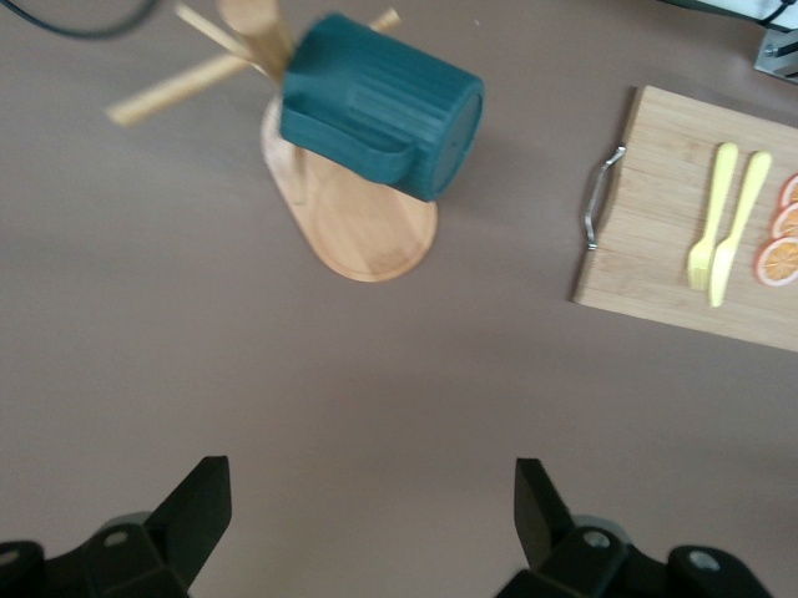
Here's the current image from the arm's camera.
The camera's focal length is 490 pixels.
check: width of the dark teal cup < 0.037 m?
No
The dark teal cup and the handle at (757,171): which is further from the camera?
The handle
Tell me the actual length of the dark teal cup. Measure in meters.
0.119 m
